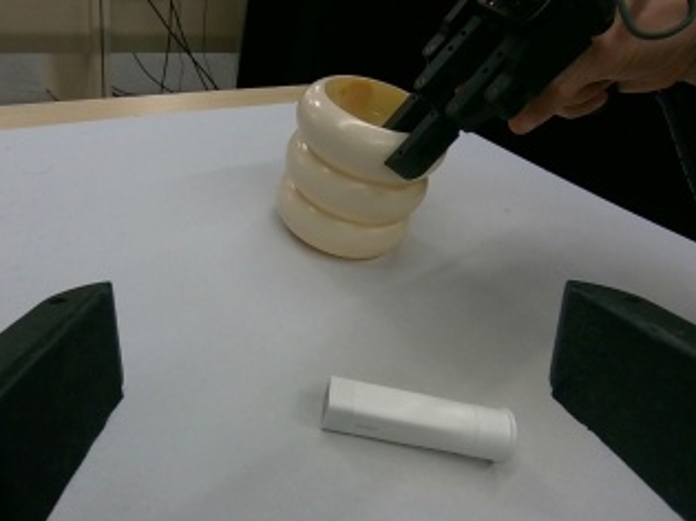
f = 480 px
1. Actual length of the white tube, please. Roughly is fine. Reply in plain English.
Around 0.09 m long.
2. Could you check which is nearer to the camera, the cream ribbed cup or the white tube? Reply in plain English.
It's the white tube.
